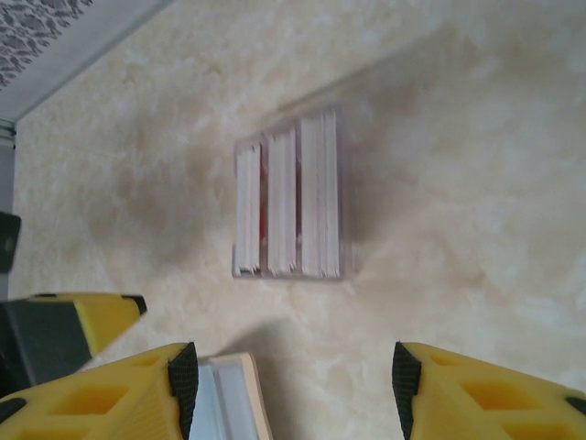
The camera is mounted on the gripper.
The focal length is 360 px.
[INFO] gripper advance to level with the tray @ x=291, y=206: 5.1 inches
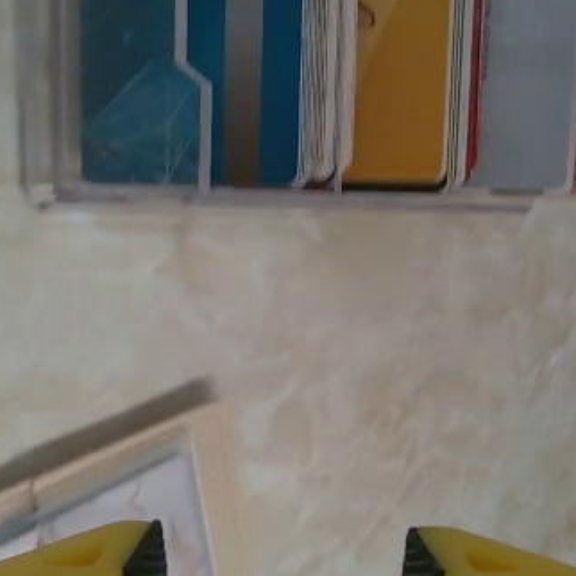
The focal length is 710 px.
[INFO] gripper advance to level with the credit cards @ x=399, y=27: 3.9 inches
